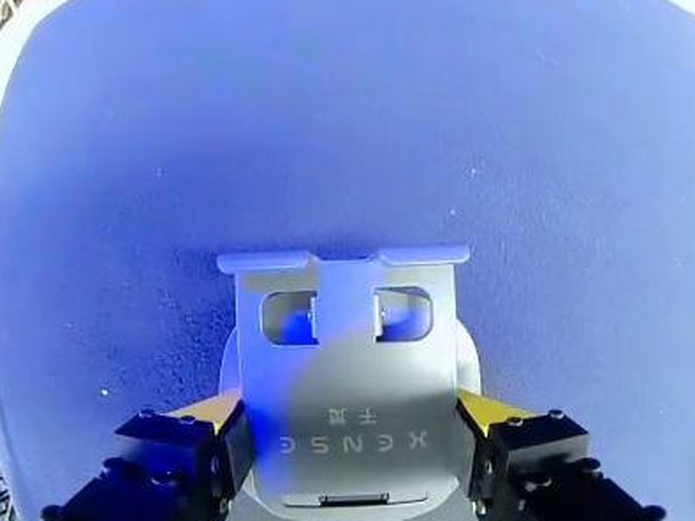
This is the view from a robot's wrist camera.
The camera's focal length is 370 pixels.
Prompt: Which is the closer of the two, the point at (x=535, y=29) or the point at (x=537, y=449)?
Response: the point at (x=537, y=449)

Prompt: Compute the depth of the metal phone stand at (x=351, y=370) in camera coordinates. (in centimetres) Round it.
Response: approx. 10 cm

Prompt: What's nearer the camera in this picture, the point at (x=486, y=294) or the point at (x=574, y=442)?
Response: the point at (x=574, y=442)

Prompt: Tell me the distance between the camera and the point at (x=379, y=467). (in centimetres) Round it.
Response: approx. 10 cm

Prompt: Is the point at (x=641, y=294) at less than 30 cm from the camera?
Response: yep

Prompt: Quick one: depth of the point at (x=667, y=233), in centimetres? Round it.
Response: approx. 14 cm

Prompt: Any idea how far the point at (x=574, y=442) is from the point at (x=641, y=294), in centimetres? Round it.
Response: approx. 12 cm

